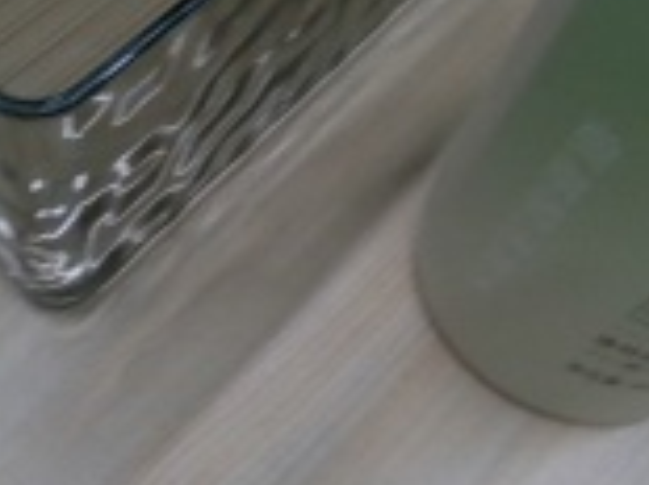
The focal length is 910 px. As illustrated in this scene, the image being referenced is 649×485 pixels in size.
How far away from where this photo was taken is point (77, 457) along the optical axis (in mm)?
190

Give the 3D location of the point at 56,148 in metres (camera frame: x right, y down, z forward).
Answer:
(-0.044, -0.015, 0.147)

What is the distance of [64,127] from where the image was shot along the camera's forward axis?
14.4 cm

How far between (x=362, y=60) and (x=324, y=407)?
0.10 m

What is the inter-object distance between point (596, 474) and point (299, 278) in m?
0.08

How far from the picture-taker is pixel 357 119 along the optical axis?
0.820 ft

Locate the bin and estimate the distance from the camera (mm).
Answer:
[18,56], 238 mm

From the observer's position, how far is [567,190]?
16.6 cm

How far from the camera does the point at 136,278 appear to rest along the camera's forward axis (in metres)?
0.21

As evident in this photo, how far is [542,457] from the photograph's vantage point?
8.43 inches

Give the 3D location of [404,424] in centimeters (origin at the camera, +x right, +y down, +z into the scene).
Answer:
(1.8, 4.2, 21.1)

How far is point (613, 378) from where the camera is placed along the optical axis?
0.19m

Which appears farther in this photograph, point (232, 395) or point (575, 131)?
point (232, 395)

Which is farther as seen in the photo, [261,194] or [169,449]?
[261,194]

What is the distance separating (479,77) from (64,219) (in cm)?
13.8

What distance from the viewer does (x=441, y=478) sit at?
0.677ft

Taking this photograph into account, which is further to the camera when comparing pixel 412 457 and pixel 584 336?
pixel 412 457

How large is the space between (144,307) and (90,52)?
0.251 ft
